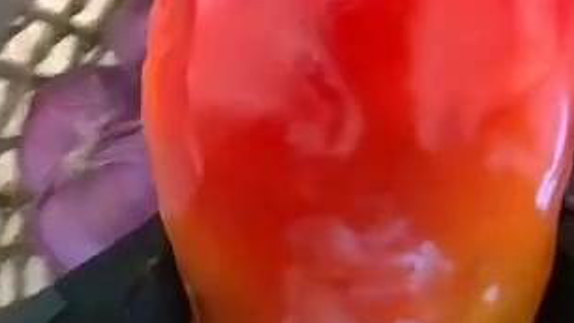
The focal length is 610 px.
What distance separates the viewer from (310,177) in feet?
0.26

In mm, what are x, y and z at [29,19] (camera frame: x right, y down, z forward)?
(-79, -44, 183)

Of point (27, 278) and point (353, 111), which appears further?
point (27, 278)

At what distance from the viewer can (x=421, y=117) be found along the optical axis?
75mm

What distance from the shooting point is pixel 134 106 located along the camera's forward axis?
0.16 metres

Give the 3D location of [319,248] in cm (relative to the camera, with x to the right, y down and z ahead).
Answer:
(0.4, 1.1, 8.0)

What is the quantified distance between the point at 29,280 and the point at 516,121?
8.14 inches

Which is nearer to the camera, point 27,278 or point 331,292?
point 331,292

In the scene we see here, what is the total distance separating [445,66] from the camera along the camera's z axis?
0.07m

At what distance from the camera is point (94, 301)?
0.07 m

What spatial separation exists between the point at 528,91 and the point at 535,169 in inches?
0.40

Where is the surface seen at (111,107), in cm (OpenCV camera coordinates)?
(-4.7, -1.4, 16.1)

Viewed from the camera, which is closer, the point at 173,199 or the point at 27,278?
the point at 173,199

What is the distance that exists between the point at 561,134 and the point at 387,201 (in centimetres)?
2.4

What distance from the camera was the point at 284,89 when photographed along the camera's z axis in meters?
0.08

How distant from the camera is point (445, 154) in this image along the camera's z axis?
0.08 m

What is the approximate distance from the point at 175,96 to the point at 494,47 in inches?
1.63

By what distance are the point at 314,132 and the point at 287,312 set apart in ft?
0.08

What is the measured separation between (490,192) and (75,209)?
0.10 metres

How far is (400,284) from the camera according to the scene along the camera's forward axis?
0.265ft

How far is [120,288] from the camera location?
0.07 metres
